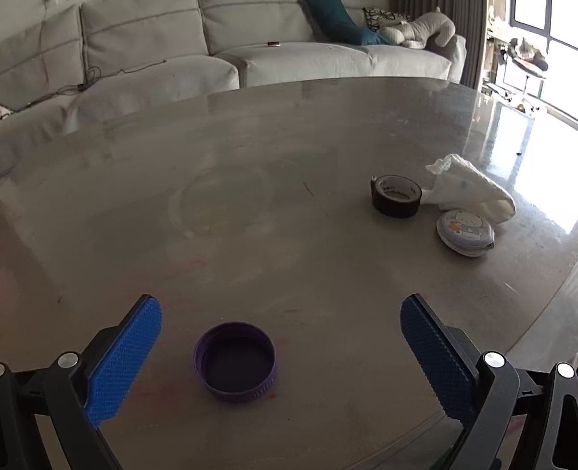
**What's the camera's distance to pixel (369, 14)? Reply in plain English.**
The z-distance from the camera to pixel (369, 14) is 167.0 centimetres.

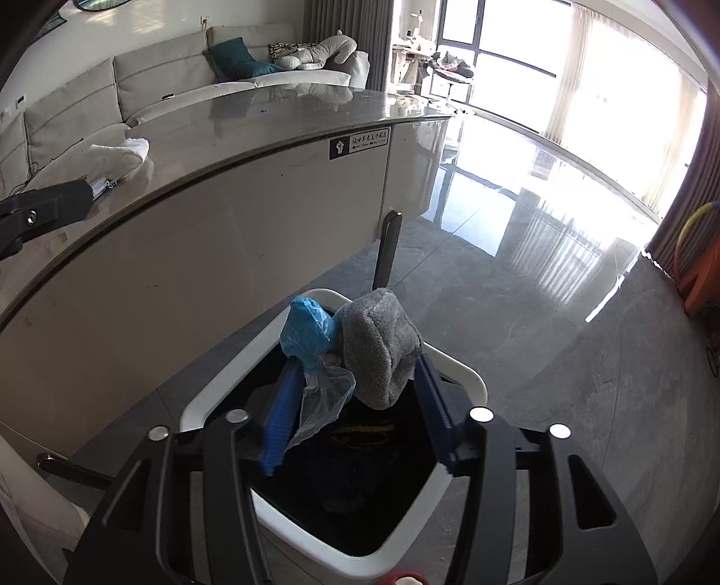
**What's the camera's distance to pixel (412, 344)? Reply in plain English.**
The z-distance from the camera to pixel (412, 344) is 11.0 centimetres.

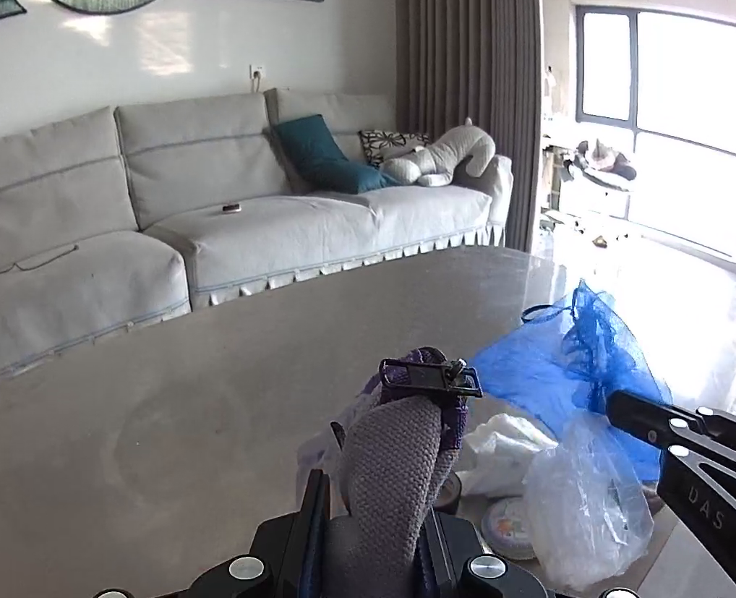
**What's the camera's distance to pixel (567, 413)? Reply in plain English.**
The z-distance from the camera to pixel (567, 413) is 19.9 centimetres.

